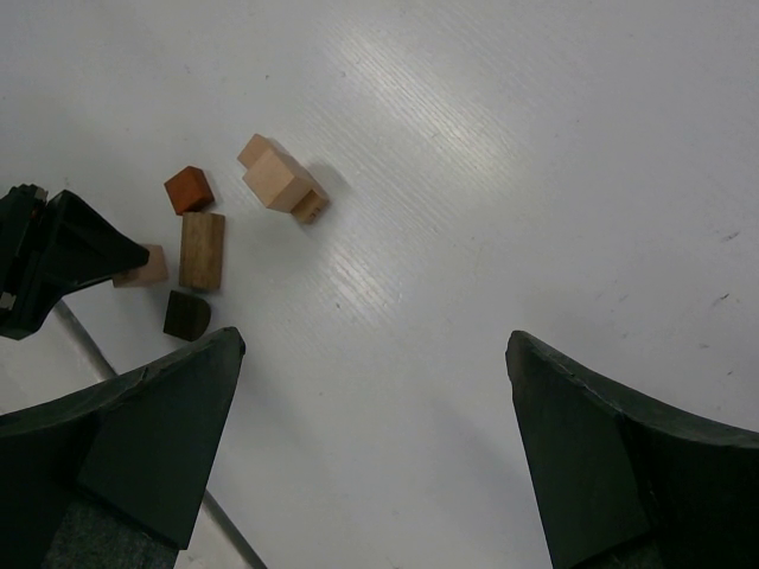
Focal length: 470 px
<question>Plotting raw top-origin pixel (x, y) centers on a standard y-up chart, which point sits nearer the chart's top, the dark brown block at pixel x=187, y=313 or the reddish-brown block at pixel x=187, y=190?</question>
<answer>The dark brown block.</answer>
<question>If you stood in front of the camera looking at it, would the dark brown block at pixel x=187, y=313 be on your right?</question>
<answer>Yes.</answer>
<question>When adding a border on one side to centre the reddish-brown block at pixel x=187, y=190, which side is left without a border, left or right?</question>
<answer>Right.</answer>
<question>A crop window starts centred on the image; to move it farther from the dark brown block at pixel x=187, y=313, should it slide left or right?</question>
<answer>Right.</answer>
